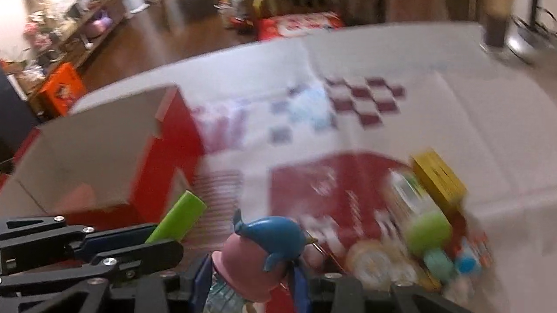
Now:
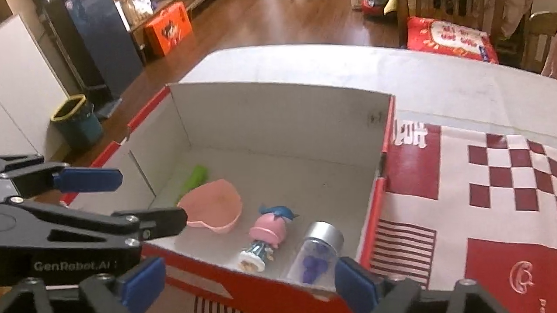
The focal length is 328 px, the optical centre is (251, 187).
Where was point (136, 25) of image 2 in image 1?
[31, 93]
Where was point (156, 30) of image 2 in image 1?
[50, 94]
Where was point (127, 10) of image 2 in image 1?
[21, 80]
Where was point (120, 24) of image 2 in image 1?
[15, 96]
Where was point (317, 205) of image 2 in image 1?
hidden
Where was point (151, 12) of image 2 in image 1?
[43, 78]
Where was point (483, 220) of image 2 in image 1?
[283, 151]
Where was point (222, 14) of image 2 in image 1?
[109, 64]
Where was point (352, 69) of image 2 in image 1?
[182, 78]
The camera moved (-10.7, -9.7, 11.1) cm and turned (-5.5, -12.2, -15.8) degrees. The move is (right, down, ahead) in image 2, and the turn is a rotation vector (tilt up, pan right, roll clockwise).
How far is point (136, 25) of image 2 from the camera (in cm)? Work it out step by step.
In image 1: (31, 93)
Lens distortion: too large to triangulate
Depth: about 229.5 cm
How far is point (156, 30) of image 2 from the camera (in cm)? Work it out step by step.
In image 1: (50, 94)
Lens distortion: too large to triangulate
Depth: about 234.6 cm
